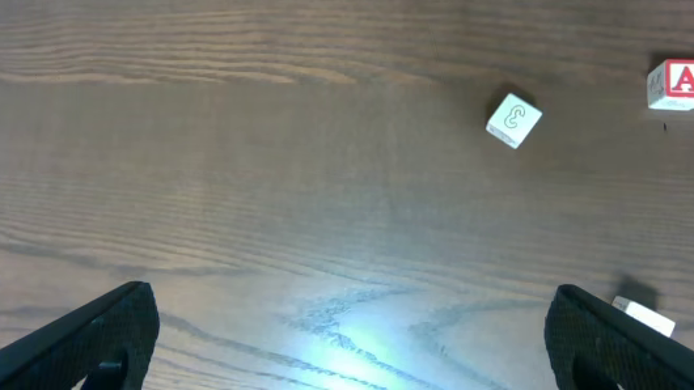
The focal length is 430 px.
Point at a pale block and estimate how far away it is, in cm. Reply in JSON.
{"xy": [680, 76], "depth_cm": 31.4}
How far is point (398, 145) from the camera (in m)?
0.382
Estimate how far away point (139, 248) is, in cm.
42.0
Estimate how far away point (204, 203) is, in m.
0.413
